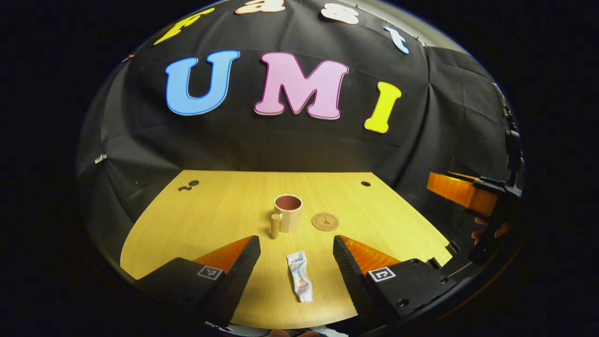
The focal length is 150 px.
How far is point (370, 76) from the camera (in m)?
0.472
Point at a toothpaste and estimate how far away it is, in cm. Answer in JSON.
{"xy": [296, 259], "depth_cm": 31.2}
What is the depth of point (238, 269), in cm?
8.0
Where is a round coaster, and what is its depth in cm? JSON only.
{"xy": [325, 221], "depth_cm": 46.2}
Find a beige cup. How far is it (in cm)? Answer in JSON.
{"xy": [288, 202], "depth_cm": 42.6}
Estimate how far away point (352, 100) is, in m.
0.551
